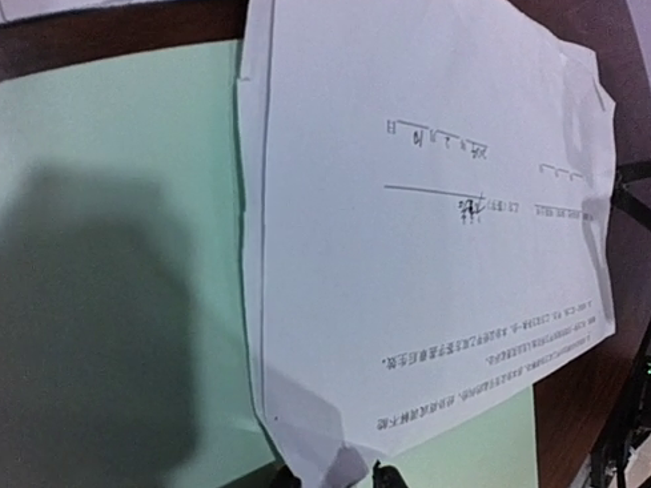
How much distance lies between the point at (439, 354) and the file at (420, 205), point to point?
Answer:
~4.2 cm
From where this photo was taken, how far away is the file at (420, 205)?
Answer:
~11.5 cm
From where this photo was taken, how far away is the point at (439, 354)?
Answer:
~12.1 cm
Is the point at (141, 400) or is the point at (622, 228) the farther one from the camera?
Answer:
The point at (622, 228)
